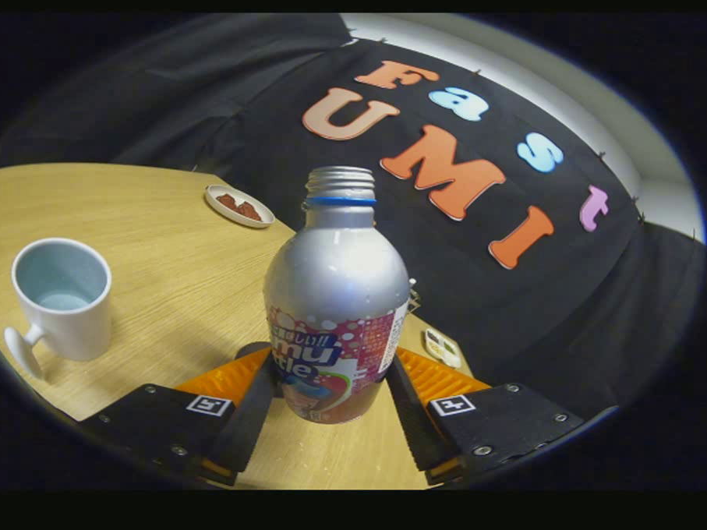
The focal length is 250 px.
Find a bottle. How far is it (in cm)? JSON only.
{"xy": [338, 277], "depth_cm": 9.3}
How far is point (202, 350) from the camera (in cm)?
22.9
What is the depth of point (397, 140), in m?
0.801
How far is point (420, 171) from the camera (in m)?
0.795
